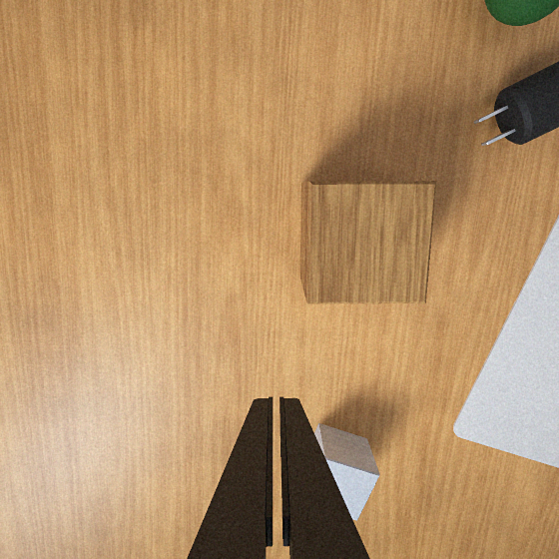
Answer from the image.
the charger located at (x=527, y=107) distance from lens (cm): 19.4
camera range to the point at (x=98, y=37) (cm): 20.9
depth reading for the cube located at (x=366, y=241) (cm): 17.9
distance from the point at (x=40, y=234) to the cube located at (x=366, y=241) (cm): 19.3
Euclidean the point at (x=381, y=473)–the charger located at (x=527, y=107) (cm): 24.4
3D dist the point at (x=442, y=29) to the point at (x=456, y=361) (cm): 19.8
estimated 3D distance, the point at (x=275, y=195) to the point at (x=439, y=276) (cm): 11.4
